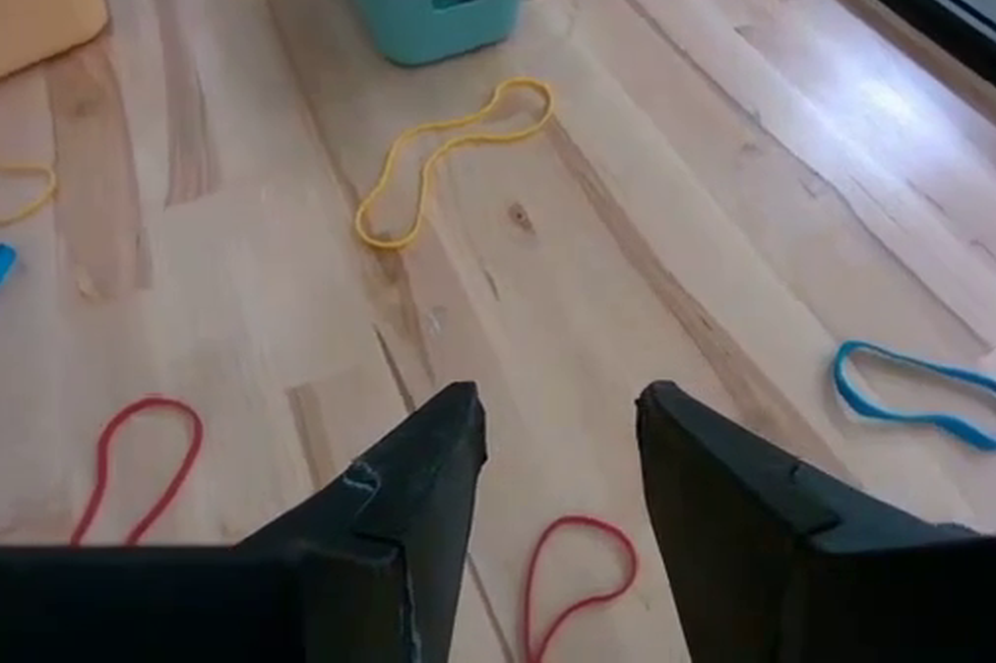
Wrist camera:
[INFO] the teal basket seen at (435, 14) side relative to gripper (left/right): Left
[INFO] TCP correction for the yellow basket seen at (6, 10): Left 30 centimetres, up 9 centimetres
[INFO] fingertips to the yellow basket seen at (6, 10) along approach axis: 30 centimetres
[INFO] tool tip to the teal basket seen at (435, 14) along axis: 28 centimetres
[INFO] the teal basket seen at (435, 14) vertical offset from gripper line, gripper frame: Up 8 centimetres
